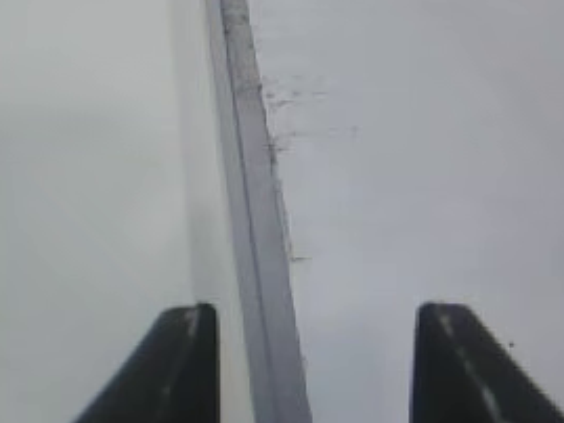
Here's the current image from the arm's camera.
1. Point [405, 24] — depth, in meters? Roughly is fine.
About 0.41 meters
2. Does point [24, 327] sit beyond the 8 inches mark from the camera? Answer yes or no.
Yes
